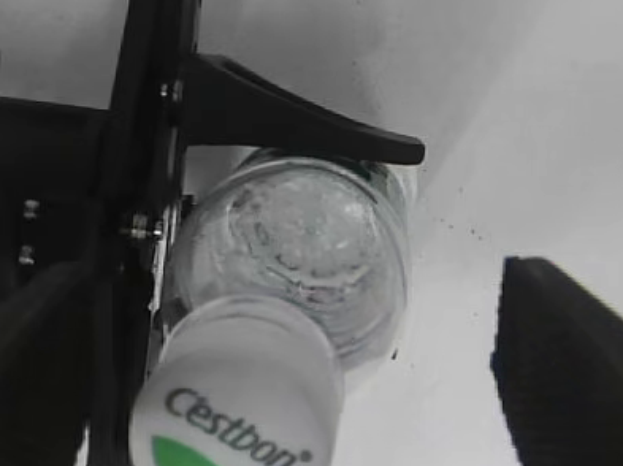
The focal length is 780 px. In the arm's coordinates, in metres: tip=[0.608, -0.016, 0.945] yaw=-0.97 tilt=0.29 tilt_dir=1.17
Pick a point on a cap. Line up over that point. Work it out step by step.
Cap: at (236, 436)
Spot straight below the gripper: (336, 212)
Offset right in the image ≈ -0.009 m
Offset up in the image ≈ -0.016 m
Image right, in the arm's axes = (cos(yaw), sin(yaw)) = (cos(-0.97), sin(-0.97)) = (0.565, -0.825)
Image up, in the arm's axes = (-sin(yaw), cos(yaw)) = (0.825, 0.565)
Move = offset right × image right + offset up × image up = -0.009 × (0.565, -0.825) + (-0.016) × (0.825, 0.565) = (-0.018, -0.002) m
Goal = tip + move = (0.608, -0.016) + (-0.018, -0.002) = (0.590, -0.018) m
Length of the move = √((-0.018)² + (-0.002)²) = 0.018 m
Lined up already (within 0.02 m)? 0.018 < 0.02, so yes
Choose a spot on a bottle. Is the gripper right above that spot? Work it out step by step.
Bottle: at (303, 249)
Spot straight below the gripper: (336, 212)
Offset right in the image ≈ -0.007 m
Offset up in the image ≈ -0.009 m
Image right, in the arm's axes = (cos(yaw), sin(yaw)) = (cos(-0.97), sin(-0.97)) = (0.565, -0.825)
Image up, in the arm's axes = (-sin(yaw), cos(yaw)) = (0.825, 0.565)
Move = offset right × image right + offset up × image up = -0.007 × (0.565, -0.825) + (-0.009) × (0.825, 0.565) = (-0.011, 0.001) m
Goal = tip + move = (0.608, -0.016) + (-0.011, 0.001) = (0.597, -0.015) m
Length of the move = √((-0.011)² + 0.001²) = 0.011 m
Lined up (within 0.02 m)? 0.011 < 0.02, so yes
